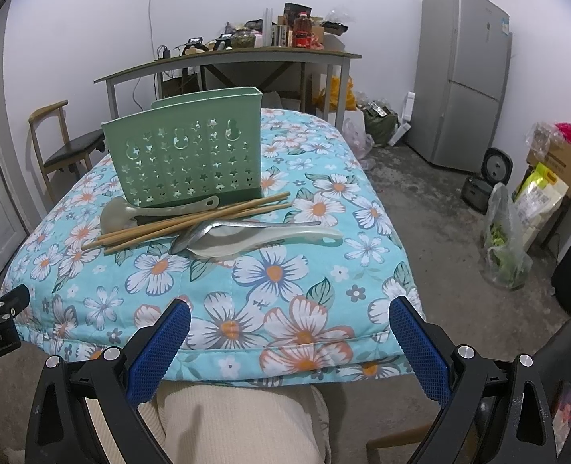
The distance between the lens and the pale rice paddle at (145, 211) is 26.4 centimeters.
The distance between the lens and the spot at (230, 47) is 108.9 centimeters.
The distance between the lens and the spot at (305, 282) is 21.8 centimeters.
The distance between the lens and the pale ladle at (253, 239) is 25.3 centimeters.
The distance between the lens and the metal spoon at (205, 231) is 25.2 centimeters.
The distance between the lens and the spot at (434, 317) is 70.5 centimeters.
